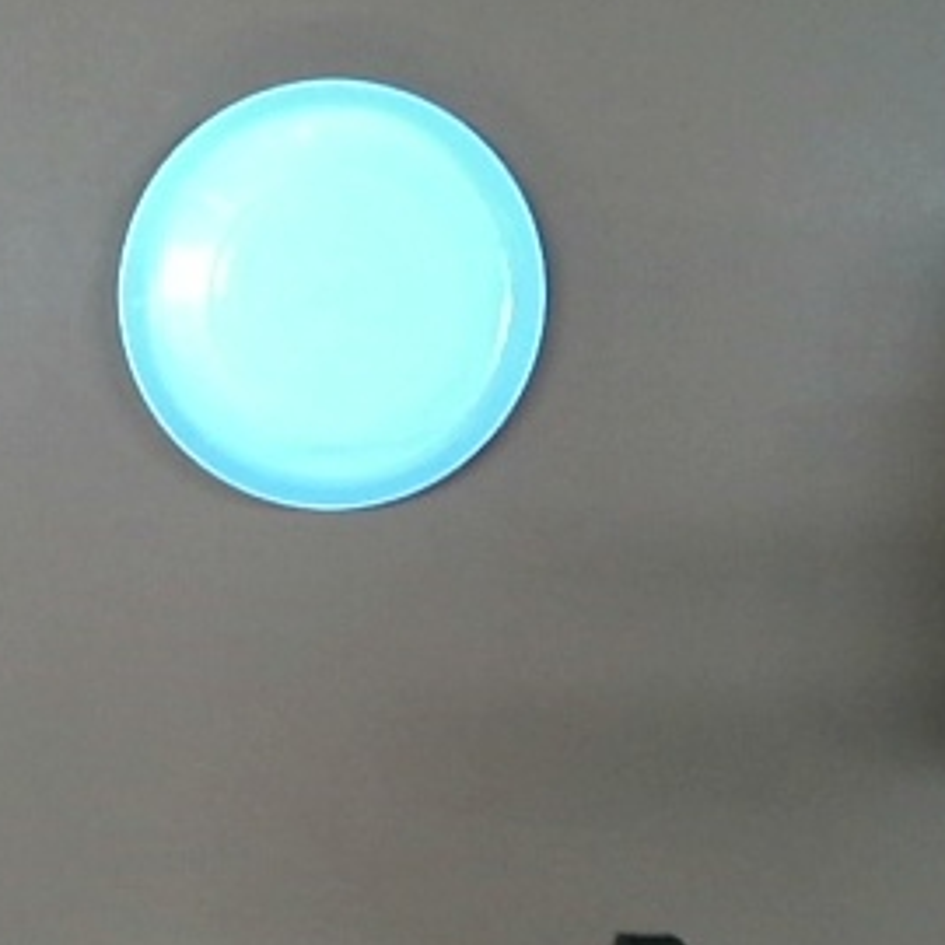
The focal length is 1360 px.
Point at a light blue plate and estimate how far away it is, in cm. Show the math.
Pixel: (334, 274)
Edges: (332, 82), (332, 509)
Size in the image = 509 - 82 = 427 px
Real size ≈ 18.6 cm
Depth = focal length · real size / size in the image = 1360 · 18.6 / 427 = 59.2 cm
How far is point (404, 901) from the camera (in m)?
0.63
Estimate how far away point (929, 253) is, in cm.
59.5
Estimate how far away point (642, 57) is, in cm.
59.3
